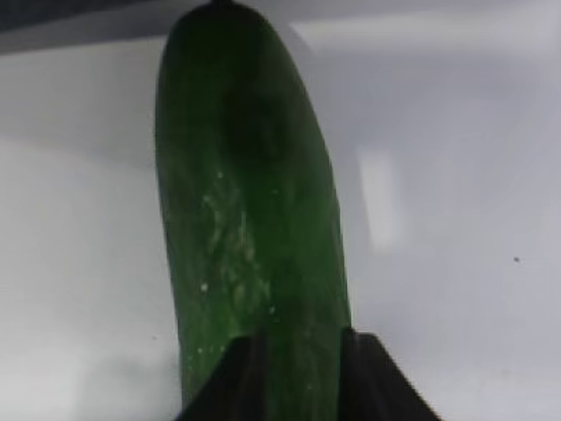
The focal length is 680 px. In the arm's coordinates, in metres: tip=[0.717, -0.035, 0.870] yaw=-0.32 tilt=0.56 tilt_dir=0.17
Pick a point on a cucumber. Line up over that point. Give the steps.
Cucumber: pixel (254, 284)
Going straight down, the gripper lands at: (299, 373)
Offset right in the picture ≈ -0.006 m
Offset up in the picture ≈ 0.016 m
Picture right, in the arm's axes = (cos(yaw), sin(yaw)) = (cos(-0.32), sin(-0.32)) = (0.949, -0.315)
Picture up, in the arm's axes = (-sin(yaw), cos(yaw)) = (0.315, 0.949)
Move = offset right · picture right + offset up · picture up = -0.006 · (0.949, -0.315) + 0.016 · (0.315, 0.949) = (-0.001, 0.017) m
Target = tip + move = (0.717, -0.035) + (-0.001, 0.017) = (0.716, -0.018) m
Length of the move = √((-0.001)² + 0.017²) = 0.017 m
Lined up already (within 0.02 m)? 0.017 < 0.02, so yes
